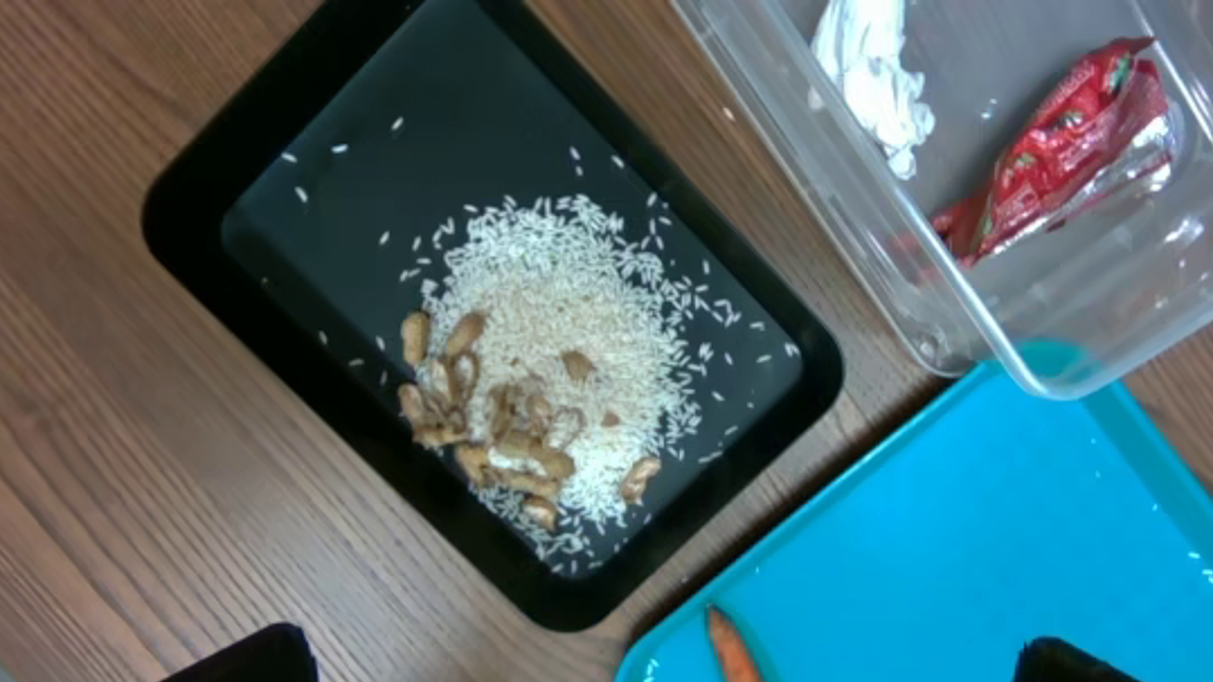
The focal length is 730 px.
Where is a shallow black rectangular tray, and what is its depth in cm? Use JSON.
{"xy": [275, 302], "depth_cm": 34.9}
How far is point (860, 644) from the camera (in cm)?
37.8
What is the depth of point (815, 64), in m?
0.243
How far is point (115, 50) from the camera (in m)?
0.332
